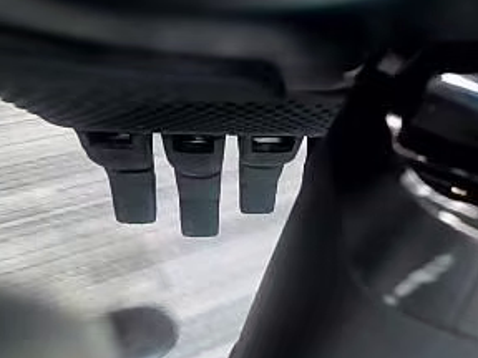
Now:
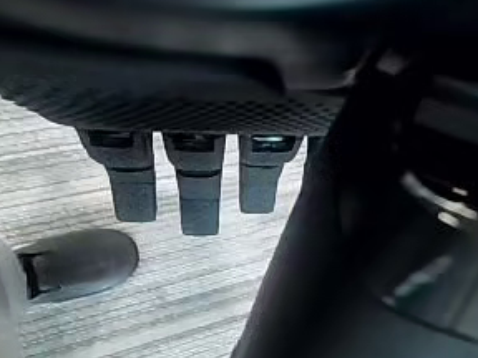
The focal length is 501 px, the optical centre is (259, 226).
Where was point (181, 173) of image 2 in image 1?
on the gripper
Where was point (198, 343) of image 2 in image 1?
hidden
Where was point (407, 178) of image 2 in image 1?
on the gripper
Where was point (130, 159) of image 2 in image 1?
on the gripper
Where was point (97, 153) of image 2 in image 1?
on the gripper
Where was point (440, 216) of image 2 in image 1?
on the gripper
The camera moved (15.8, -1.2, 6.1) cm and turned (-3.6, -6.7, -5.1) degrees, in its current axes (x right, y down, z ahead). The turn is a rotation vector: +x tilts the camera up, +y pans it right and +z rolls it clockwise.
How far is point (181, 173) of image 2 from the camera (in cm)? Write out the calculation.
Match in image 1: it moves with the camera, so can't triangulate
Depth by eye ~ 16.1 cm
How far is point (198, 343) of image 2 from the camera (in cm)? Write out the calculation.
Match in image 1: hidden, so can't triangulate
Depth by eye ~ 57.4 cm
